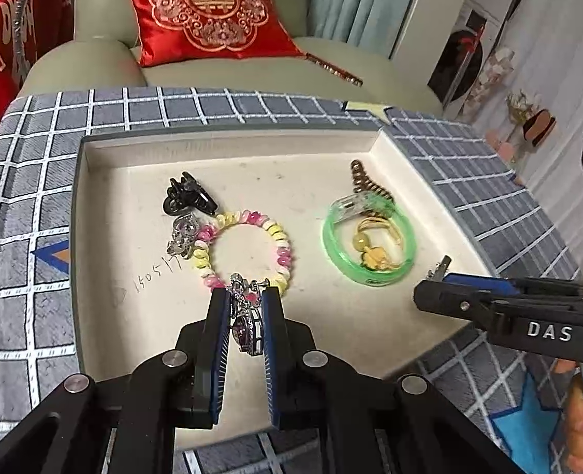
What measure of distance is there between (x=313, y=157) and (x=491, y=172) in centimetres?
34.1

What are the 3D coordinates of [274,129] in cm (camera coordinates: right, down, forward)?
(-1.4, -9.2, 26.3)

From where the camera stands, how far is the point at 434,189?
0.283 meters

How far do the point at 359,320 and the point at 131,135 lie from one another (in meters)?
0.209

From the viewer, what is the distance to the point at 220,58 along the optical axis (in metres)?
0.629

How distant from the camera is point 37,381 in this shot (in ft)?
0.390

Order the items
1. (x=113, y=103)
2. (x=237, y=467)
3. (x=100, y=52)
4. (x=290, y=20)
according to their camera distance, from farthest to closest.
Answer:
(x=290, y=20)
(x=100, y=52)
(x=113, y=103)
(x=237, y=467)

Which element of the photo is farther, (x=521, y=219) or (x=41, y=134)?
(x=521, y=219)

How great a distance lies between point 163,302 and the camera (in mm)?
170

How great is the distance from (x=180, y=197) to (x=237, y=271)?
6.3cm

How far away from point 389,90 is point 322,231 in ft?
2.067

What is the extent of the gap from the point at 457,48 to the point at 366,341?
1.651 meters

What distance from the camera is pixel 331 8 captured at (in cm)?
95.5

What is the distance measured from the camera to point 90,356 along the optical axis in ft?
0.404

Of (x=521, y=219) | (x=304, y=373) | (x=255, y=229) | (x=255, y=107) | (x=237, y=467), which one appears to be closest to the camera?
(x=304, y=373)

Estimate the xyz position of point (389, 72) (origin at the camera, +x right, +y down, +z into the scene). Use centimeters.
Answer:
(28.4, -44.3, 77.4)

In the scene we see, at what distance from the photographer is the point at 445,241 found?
27.4cm

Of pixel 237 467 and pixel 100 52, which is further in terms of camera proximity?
pixel 100 52

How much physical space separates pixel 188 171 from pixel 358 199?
0.448ft

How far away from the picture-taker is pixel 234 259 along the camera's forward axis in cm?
20.2

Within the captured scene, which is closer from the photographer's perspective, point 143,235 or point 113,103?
point 143,235

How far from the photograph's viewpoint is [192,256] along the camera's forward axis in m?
0.194

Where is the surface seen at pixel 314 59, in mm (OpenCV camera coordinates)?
(71, -447, 723)
